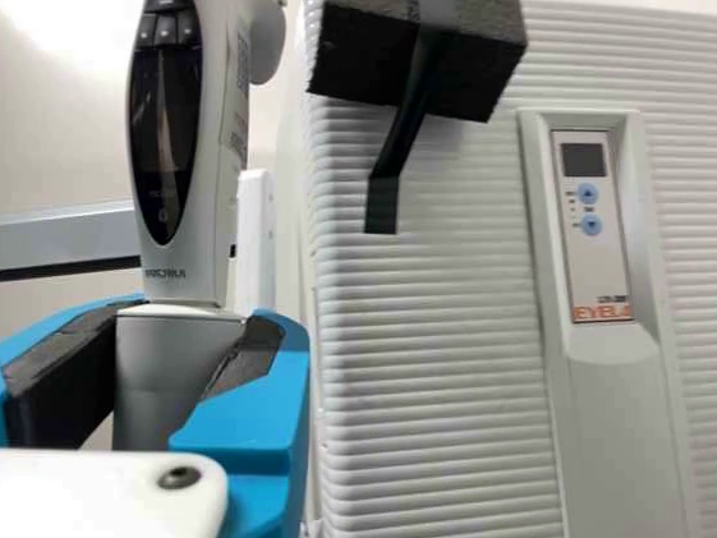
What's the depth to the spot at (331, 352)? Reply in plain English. 33.3 cm, roughly.
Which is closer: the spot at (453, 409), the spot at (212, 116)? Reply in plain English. The spot at (212, 116), I think.
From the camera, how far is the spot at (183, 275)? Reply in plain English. Close to 12.4 cm.
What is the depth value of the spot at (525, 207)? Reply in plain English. Depth: 37.4 cm.
